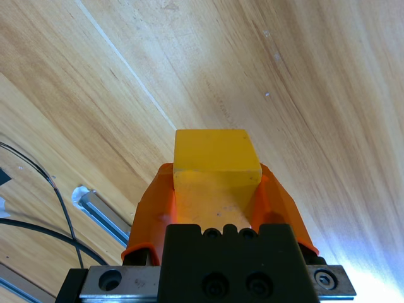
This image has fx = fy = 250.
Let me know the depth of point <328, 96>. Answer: 0.202 m.
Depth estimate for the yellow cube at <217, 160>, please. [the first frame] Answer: 0.120 m.
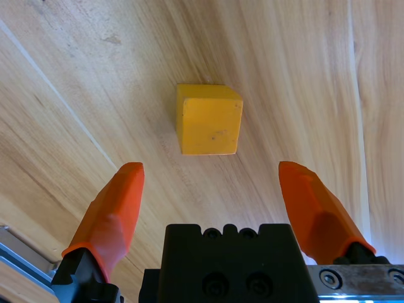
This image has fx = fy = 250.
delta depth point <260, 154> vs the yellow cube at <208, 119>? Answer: 0.069 m.
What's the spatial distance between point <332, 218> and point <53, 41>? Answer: 0.188 m.
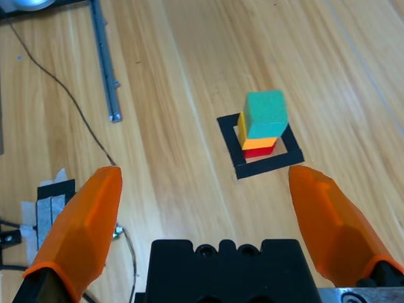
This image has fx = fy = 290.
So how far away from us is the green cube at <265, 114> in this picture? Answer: 0.321 m.
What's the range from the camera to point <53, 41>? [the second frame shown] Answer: 0.157 m.
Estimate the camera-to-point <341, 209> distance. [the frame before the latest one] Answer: 0.107 m.
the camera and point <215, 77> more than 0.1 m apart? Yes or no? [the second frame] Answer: Yes.
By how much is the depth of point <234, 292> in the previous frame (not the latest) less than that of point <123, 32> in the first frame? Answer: 0.120 m.
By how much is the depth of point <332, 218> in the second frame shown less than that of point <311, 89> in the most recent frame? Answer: 0.366 m.
